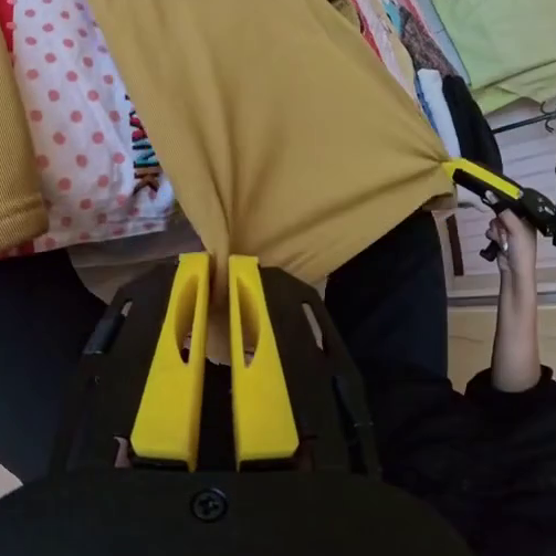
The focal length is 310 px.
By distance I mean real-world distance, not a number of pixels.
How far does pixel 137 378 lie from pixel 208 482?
34 mm

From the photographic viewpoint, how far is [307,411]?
0.072 metres

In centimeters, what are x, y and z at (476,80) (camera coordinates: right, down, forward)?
(133.5, -121.4, 155.1)

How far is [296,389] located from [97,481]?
1.99 inches

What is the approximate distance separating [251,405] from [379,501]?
0.119ft

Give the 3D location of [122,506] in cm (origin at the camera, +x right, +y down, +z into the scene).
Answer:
(-2.6, 4.2, 4.2)

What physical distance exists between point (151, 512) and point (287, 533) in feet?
0.080

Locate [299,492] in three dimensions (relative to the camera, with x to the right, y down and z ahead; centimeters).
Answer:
(0.5, 4.0, 5.1)

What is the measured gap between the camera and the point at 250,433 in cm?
6.6

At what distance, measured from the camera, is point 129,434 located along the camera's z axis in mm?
59

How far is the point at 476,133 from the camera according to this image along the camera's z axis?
2.077ft

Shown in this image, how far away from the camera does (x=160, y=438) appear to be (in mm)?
61

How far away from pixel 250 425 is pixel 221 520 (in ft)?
0.081

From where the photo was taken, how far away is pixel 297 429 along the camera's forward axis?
6.9 centimetres

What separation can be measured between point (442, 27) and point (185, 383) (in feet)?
8.168

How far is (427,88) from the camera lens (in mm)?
640

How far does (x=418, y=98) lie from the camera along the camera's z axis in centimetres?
63.7

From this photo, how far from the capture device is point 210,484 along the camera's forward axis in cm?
5.0
